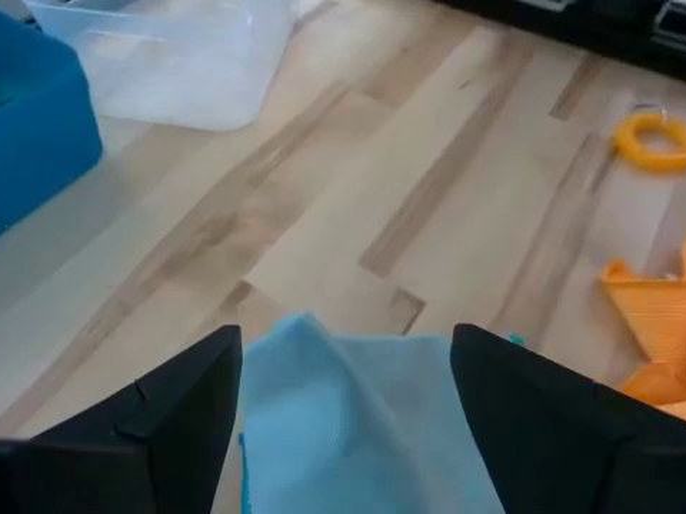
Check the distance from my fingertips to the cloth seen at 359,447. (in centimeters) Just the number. 3
